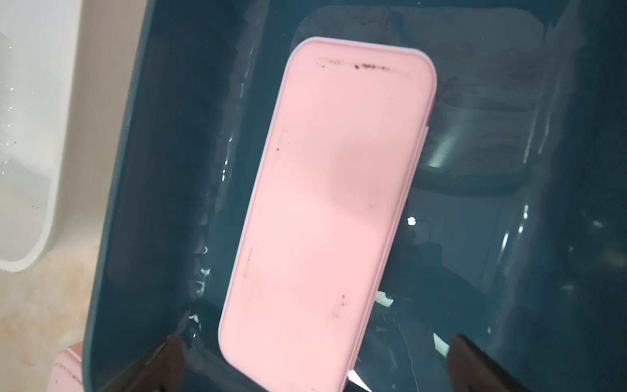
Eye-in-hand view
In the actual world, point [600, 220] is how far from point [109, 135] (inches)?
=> 11.7 in
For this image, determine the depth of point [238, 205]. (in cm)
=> 20.9 cm
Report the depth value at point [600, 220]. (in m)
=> 0.121 m
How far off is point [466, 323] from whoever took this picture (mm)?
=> 154 mm
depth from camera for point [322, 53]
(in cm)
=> 15.1 cm
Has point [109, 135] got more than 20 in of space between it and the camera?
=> no
